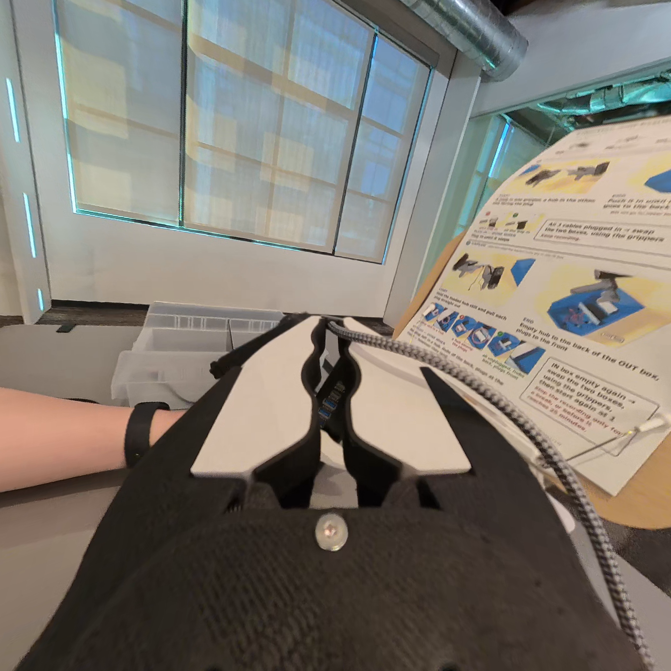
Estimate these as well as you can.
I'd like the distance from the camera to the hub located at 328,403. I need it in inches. 12.2 inches
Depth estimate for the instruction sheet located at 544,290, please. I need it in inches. 12.2 inches
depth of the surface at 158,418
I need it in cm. 27.9 centimetres
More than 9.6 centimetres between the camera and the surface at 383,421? no
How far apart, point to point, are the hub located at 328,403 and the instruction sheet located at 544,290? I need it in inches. 10.6 inches
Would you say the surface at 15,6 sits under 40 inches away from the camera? no
